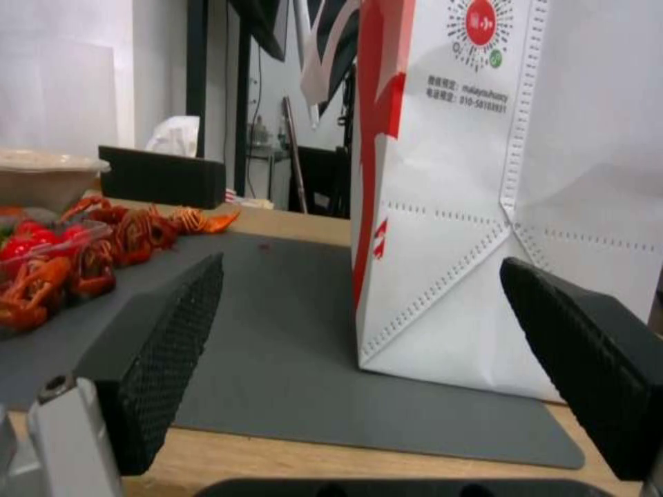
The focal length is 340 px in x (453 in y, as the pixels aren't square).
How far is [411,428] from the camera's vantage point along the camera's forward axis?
20.2 centimetres

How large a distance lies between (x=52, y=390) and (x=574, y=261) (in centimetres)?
28.3

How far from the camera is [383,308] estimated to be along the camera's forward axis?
0.787ft

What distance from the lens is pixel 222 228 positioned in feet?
1.86

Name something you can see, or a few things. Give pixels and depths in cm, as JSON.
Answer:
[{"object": "bag", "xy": [449, 208], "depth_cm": 23.2}, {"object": "red round logo", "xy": [482, 21], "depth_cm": 21.4}]

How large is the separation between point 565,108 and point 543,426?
0.16 metres

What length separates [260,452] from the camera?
0.575 ft

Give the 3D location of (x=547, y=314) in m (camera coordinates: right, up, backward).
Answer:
(0.064, -0.015, -0.099)

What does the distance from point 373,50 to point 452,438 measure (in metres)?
0.22

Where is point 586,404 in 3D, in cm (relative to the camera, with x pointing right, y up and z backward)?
(6.6, -3.0, -8.6)

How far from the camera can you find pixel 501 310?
239 millimetres

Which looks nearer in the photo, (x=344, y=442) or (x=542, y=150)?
(x=344, y=442)

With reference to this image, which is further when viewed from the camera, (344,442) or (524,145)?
(524,145)

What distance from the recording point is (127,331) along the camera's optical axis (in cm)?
8.0

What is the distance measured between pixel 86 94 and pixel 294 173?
1969 millimetres

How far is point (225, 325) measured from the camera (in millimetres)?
290

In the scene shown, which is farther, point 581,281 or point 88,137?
point 88,137

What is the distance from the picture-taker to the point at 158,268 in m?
0.39
